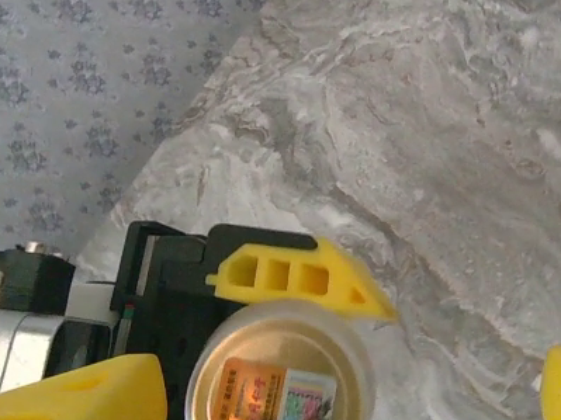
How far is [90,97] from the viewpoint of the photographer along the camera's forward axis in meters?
0.695

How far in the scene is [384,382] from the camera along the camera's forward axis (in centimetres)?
41.1

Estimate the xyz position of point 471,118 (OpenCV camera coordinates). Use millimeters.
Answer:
(165, -79, 455)

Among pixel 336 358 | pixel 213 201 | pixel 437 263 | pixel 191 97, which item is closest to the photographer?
pixel 336 358

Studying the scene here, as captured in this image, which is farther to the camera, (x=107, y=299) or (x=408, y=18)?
(x=408, y=18)

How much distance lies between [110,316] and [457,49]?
0.409m

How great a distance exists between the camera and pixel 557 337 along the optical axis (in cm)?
35.0

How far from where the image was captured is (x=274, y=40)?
0.659 meters

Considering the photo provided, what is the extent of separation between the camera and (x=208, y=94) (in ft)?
2.264

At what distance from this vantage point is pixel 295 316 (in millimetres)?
146

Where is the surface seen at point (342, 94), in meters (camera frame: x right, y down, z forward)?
(0.064, -0.119, 0.556)

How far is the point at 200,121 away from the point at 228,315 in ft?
1.574

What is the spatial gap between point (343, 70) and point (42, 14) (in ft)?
1.116

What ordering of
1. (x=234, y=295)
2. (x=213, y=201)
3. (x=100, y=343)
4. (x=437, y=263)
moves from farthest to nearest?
(x=213, y=201), (x=437, y=263), (x=234, y=295), (x=100, y=343)

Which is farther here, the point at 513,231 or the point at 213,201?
the point at 213,201

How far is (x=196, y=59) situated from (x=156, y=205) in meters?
0.225

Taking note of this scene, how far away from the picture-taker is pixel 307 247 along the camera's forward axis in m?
0.194

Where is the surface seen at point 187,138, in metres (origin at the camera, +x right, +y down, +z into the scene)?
(-0.110, -0.088, 0.677)

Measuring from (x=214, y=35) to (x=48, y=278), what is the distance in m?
0.653

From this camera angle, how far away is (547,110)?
16.37 inches

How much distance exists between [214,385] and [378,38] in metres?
0.481

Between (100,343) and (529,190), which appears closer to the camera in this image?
(100,343)

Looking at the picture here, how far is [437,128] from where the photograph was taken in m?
0.470
